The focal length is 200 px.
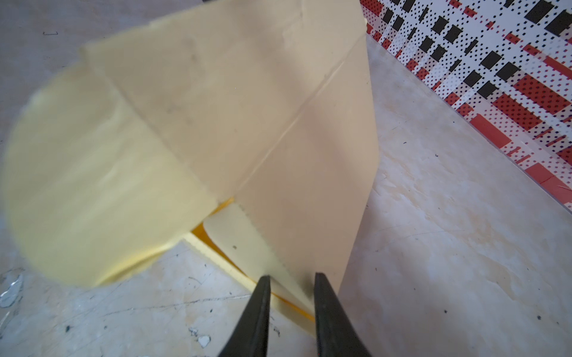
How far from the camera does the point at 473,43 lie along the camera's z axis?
1.167 feet

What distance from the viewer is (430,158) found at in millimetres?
276

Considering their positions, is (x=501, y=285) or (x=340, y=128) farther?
(x=501, y=285)

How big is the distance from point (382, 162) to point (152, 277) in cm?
25.2

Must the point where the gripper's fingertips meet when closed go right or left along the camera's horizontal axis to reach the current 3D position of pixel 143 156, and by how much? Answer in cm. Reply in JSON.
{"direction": "left", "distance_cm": 3.1}

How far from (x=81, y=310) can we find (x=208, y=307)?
0.076m

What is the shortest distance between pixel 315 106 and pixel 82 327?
18.3cm

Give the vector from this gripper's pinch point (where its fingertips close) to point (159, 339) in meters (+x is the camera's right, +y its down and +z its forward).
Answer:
(-0.081, 0.047, 0.031)

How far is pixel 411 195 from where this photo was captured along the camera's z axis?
9.21 inches

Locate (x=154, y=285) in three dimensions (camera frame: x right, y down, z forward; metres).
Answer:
(-0.094, 0.073, 0.139)

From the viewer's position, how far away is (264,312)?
7.9cm

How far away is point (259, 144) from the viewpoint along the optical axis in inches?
2.64

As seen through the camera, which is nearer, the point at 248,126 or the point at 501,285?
the point at 248,126

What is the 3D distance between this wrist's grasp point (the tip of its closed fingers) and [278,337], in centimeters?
7.2

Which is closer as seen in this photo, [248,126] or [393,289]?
[248,126]

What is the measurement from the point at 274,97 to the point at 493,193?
344 millimetres

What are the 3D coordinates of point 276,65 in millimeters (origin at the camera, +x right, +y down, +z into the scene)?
(-5, -38, 76)

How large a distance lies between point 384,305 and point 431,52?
46.8cm

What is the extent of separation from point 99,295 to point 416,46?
0.594 metres

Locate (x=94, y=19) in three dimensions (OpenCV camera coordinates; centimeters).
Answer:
(-26.3, -19.5, 26.9)

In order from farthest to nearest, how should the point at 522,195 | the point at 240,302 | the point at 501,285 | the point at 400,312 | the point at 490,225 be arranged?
the point at 522,195
the point at 490,225
the point at 501,285
the point at 400,312
the point at 240,302

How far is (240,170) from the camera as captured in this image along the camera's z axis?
0.199 ft

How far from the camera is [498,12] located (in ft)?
1.049

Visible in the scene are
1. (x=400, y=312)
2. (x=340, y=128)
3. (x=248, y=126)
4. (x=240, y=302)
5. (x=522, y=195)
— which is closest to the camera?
(x=248, y=126)

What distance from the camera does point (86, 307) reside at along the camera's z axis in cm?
12.6

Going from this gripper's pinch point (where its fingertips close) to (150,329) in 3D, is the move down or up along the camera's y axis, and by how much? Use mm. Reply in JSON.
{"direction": "down", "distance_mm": 42}

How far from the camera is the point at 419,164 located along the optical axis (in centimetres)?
26.5
